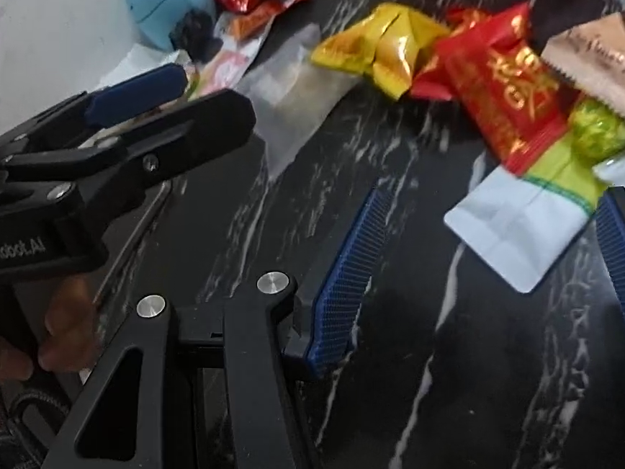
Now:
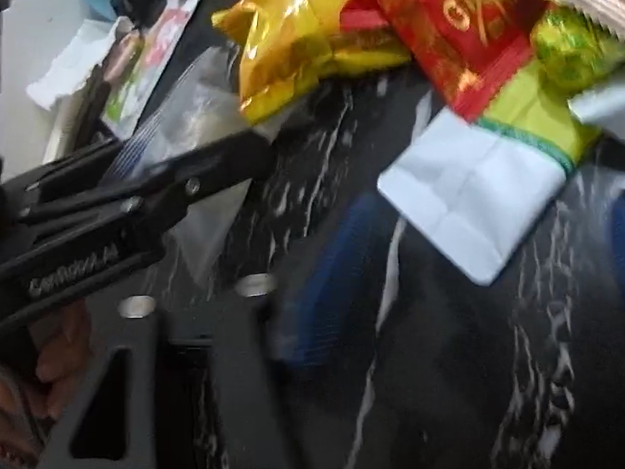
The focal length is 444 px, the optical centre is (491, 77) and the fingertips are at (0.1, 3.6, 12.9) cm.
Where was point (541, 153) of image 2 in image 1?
[571, 201]
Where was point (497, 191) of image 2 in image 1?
[538, 228]
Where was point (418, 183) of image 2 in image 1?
[477, 219]
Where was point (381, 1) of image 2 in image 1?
[454, 80]
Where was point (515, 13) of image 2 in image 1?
[556, 98]
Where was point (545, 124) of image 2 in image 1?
[574, 181]
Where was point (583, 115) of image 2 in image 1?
[603, 177]
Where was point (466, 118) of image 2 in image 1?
[516, 174]
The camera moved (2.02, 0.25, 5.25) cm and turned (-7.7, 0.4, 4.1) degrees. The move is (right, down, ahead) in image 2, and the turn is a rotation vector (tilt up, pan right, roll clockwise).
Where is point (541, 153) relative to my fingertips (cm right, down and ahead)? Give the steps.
Match in image 1: (571, 201)
Lens distortion: too large to triangulate
Depth ≈ 13.2 cm
Right of the camera = (x − centre x) × depth ÷ focal length = (541 − 491) × 13.2 ÷ 444 = 1.5 cm
Down from the camera = (y − centre y) × depth ÷ focal length = (153 − 77) × 13.2 ÷ 444 = 2.3 cm
From the fingertips = (right, down, depth) − fingertips = (1.5, 2.3, 13.2) − (0.1, 3.6, 12.9) = (1.4, -1.3, 0.3) cm
Between the fingers? maybe
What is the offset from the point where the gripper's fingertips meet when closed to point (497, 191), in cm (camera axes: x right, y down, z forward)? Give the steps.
Match in image 1: (538, 228)
Lens distortion: too large to triangulate
Depth ≈ 13.1 cm
Right of the camera = (x − centre x) × depth ÷ focal length = (497 − 491) × 13.1 ÷ 444 = 0.2 cm
Down from the camera = (y − centre y) × depth ÷ focal length = (191 − 77) × 13.1 ÷ 444 = 3.4 cm
From the fingertips = (right, down, depth) − fingertips = (0.2, 3.4, 13.1) − (0.1, 3.6, 12.9) = (0.1, -0.2, 0.2) cm
Between the fingers? yes
